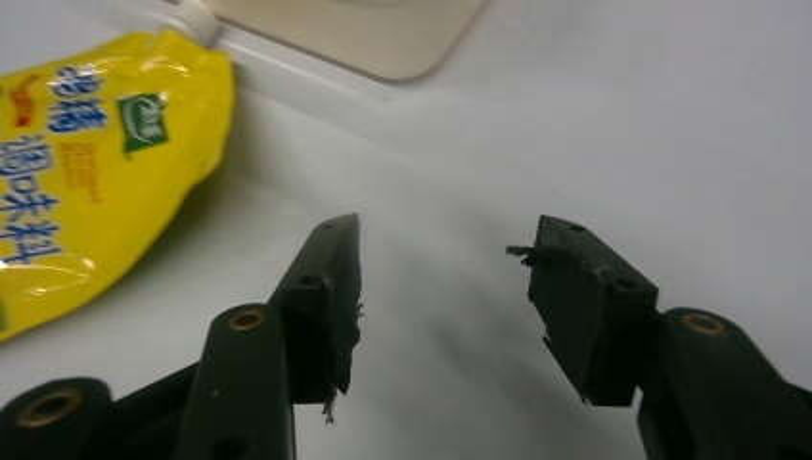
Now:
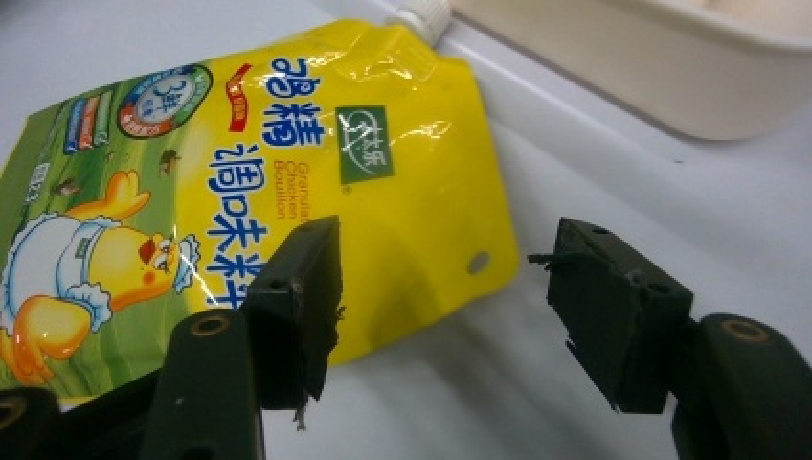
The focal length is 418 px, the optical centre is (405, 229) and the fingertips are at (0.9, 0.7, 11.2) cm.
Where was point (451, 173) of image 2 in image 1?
[217, 133]
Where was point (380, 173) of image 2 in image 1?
[157, 142]
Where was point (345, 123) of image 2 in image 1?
[126, 109]
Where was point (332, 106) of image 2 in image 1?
[114, 98]
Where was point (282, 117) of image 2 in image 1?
[67, 111]
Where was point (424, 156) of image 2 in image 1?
[194, 123]
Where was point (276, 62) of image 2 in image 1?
[62, 70]
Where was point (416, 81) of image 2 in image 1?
[186, 71]
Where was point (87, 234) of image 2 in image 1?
out of view
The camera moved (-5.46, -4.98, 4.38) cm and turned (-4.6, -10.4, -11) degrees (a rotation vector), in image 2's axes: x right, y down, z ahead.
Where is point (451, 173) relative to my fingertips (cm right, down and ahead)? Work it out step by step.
In image 1: (217, 133)
Lens distortion: small
Corrected for the turn = (217, 133) rotated by (4.6, 10.4, 11) degrees = (322, 78)
Shift in x = 322 - 451 = -129 px
Pixels from centre = 322 - 405 = -83 px
Depth = (focal length * move right - pixels from centre * move ahead) / shift = (418 * (-5.46) - (-83) * 4.38) / (-129) = (-2282.28 - (-363.54)) / (-129) = -1918.74 / (-129) = 14.9 cm
Right of the camera = (x - centre x) * depth / focal length = (451 - 405) * 14.9 / 418 = 1.6 cm
Down from the camera = (y - centre y) * depth / focal length = (173 - 229) * 14.9 / 418 = -2.0 cm
From the fingertips = (right, down, depth) - fingertips = (1.6, -2.0, 14.9) - (0.9, 0.7, 11.2) = (0.7, -2.7, 3.7) cm
Between the fingers? no
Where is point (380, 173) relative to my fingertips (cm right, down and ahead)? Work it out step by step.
In image 1: (157, 142)
Lens distortion: small
Corrected for the turn = (157, 142) rotated by (4.6, 10.4, 11) degrees = (268, 79)
Shift in x = 268 - 380 = -112 px
Pixels from centre = 268 - 405 = -137 px
Depth = (focal length * move right - pixels from centre * move ahead) / shift = (418 * (-5.46) - (-137) * 4.38) / (-112) = (-2282.28 - (-600.06)) / (-112) = -1682.22 / (-112) = 15.0 cm
Right of the camera = (x - centre x) * depth / focal length = (380 - 405) * 15.0 / 418 = -0.9 cm
Down from the camera = (y - centre y) * depth / focal length = (173 - 229) * 15.0 / 418 = -2.0 cm
From the fingertips = (right, down, depth) - fingertips = (-0.9, -2.0, 15.0) - (0.9, 0.7, 11.2) = (-1.8, -2.7, 3.8) cm
Between the fingers? no
